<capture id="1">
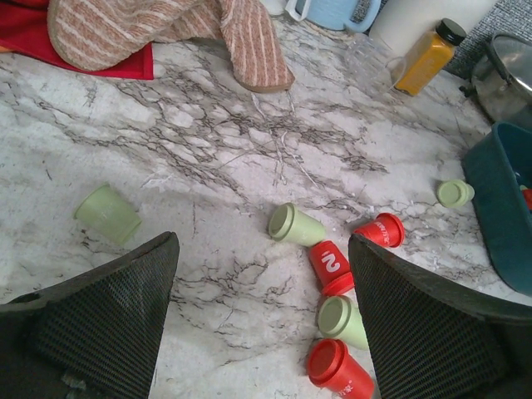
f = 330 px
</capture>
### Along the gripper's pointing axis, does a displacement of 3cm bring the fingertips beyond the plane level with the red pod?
No.

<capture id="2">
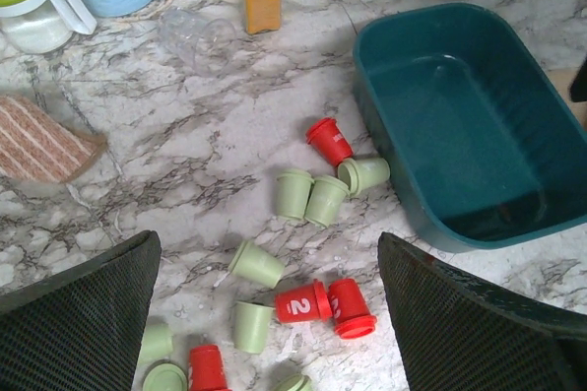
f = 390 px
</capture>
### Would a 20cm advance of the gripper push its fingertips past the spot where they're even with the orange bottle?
No.

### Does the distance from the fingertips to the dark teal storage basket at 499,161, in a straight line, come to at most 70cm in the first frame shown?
Yes.

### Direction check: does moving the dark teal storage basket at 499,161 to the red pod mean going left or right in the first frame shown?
Left.

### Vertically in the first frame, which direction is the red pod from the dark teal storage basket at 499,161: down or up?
Down.

